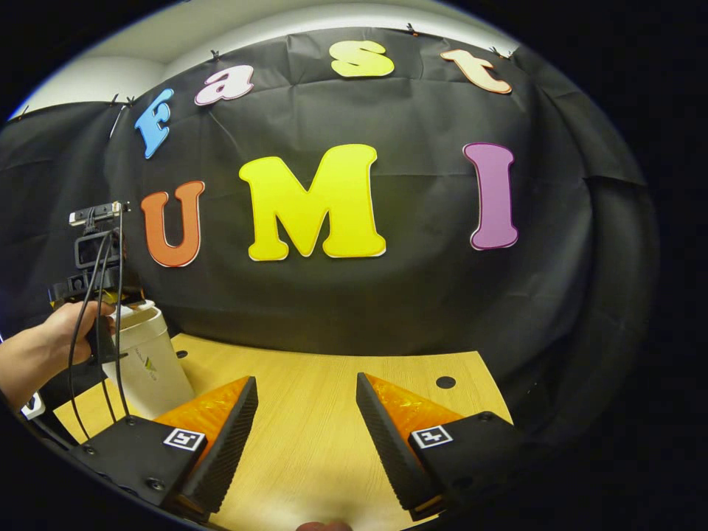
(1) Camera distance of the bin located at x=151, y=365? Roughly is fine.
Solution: Somewhere near 308 mm.
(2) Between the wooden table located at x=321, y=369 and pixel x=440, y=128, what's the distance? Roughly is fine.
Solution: I get 819 mm.
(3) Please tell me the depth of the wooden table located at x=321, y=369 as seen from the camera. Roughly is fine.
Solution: Depth: 613 mm.
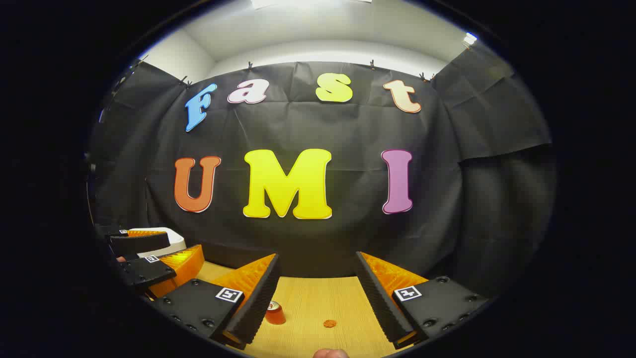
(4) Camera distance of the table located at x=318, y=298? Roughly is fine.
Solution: Somewhere near 465 mm.
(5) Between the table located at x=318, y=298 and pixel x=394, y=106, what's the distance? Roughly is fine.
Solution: I get 1080 mm.
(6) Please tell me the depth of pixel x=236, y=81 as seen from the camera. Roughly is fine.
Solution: Depth: 660 mm.
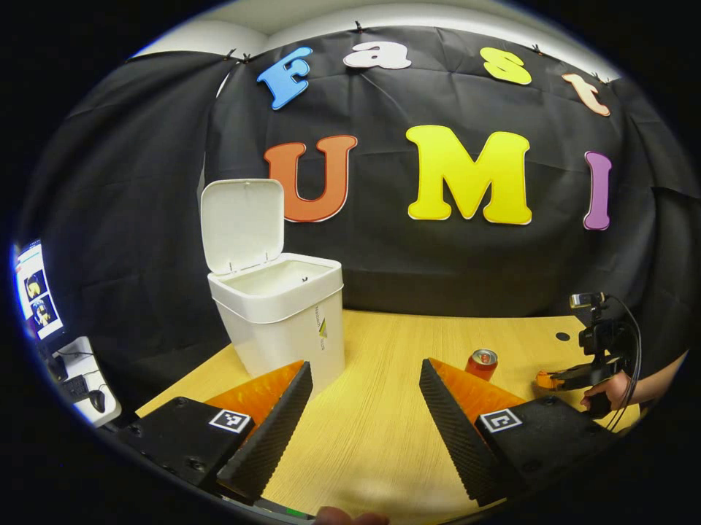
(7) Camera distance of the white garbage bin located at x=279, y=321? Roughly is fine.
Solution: Somewhere near 309 mm.
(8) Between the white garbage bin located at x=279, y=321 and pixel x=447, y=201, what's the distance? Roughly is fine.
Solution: I get 520 mm.
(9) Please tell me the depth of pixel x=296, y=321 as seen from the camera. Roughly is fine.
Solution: Depth: 329 mm.
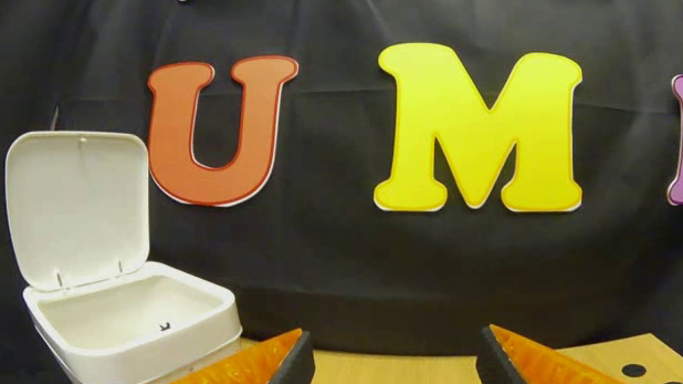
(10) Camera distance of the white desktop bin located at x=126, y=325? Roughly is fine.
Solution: Somewhere near 357 mm.
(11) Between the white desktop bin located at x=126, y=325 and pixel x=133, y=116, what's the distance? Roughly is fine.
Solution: I get 508 mm.
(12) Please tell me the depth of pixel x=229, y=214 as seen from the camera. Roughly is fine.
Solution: Depth: 633 mm.
